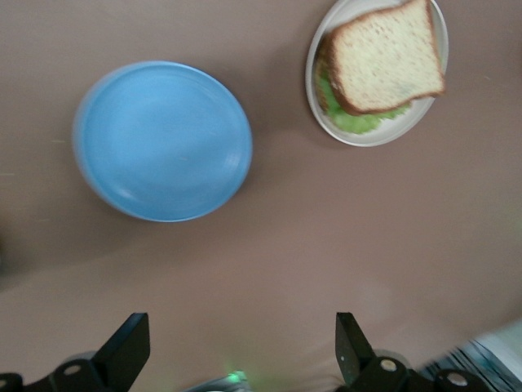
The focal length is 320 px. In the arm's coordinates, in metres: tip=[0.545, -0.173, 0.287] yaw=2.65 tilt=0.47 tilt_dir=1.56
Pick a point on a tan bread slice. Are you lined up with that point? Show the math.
Tan bread slice: pixel (383, 59)
Spot straight below the gripper: (203, 144)
Offset right in the image ≈ 0.206 m
Offset up in the image ≈ 0.099 m
Image right, in the arm's axes = (cos(yaw), sin(yaw)) = (cos(2.65), sin(2.65)) = (-0.882, 0.472)
Image up, in the arm's axes = (-sin(yaw), cos(yaw)) = (-0.472, -0.882)
Move = offset right × image right + offset up × image up = 0.206 × (-0.882, 0.472) + 0.099 × (-0.472, -0.882) = (-0.228, 0.010) m
Target = tip + move = (0.545, -0.173) + (-0.228, 0.010) = (0.317, -0.163) m
Length of the move = √((-0.228)² + 0.010²) = 0.228 m
Lined up (within 0.02 m)? 0.228 ≥ 0.02, so no
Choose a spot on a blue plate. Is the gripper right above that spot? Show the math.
Blue plate: pixel (164, 138)
Spot straight below the gripper: (203, 144)
Offset right in the image ≈ -0.047 m
Offset up in the image ≈ 0.013 m
Image right, in the arm's axes = (cos(yaw), sin(yaw)) = (cos(2.65), sin(2.65)) = (-0.882, 0.472)
Image up, in the arm's axes = (-sin(yaw), cos(yaw)) = (-0.472, -0.882)
Move = offset right × image right + offset up × image up = -0.047 × (-0.882, 0.472) + 0.013 × (-0.472, -0.882) = (0.035, -0.034) m
Target = tip + move = (0.545, -0.173) + (0.035, -0.034) = (0.580, -0.207) m
Length of the move = √(0.035² + (-0.034)²) = 0.049 m
Lined up (within 0.02 m)? 0.049 ≥ 0.02, so no
